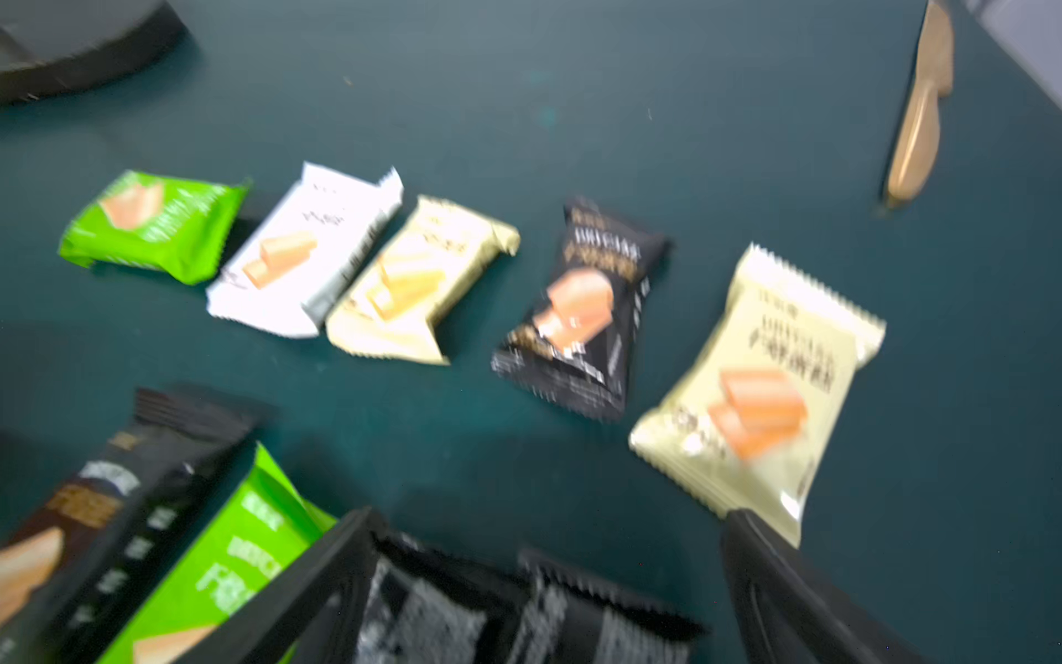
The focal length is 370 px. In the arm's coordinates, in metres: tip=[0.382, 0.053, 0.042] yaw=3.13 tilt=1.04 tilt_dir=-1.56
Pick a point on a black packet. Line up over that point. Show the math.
Black packet: at (516, 615)
Going straight down, the gripper lands at: (539, 549)
Offset right in the image ≈ -0.006 m
Offset up in the image ≈ -0.015 m
Image right, in the arm's axes = (cos(yaw), sin(yaw)) = (cos(3.13), sin(3.13)) = (-1.000, 0.012)
Image up, in the arm's axes = (-sin(yaw), cos(yaw)) = (-0.012, -1.000)
Move = offset right × image right + offset up × image up = -0.006 × (-1.000, 0.012) + (-0.015) × (-0.012, -1.000) = (0.006, 0.015) m
Target = tip + move = (0.382, 0.053) + (0.006, 0.015) = (0.388, 0.068) m
Length of the move = √(0.006² + 0.015²) = 0.016 m
Lined up before the move (within 0.02 m)? 0.016 < 0.02, so yes
